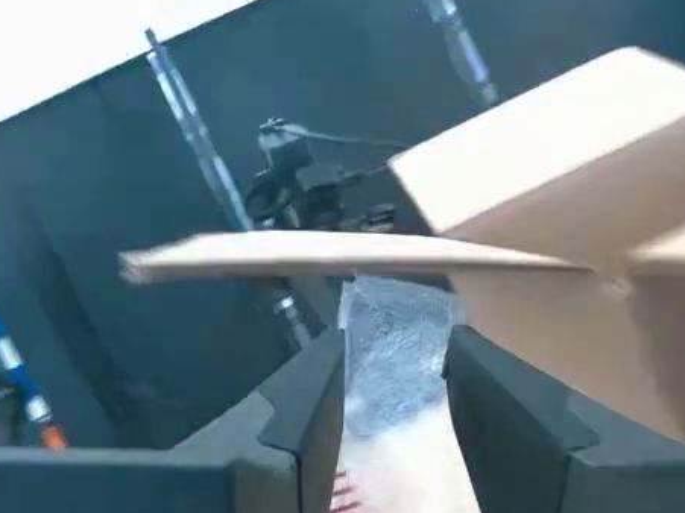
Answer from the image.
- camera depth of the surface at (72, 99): 114.5 centimeters.
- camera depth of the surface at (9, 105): 114.4 centimeters.
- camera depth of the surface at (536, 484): 6.5 centimeters.
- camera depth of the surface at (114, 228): 115.1 centimeters.
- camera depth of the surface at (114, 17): 111.8 centimeters.
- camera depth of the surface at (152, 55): 111.1 centimeters.
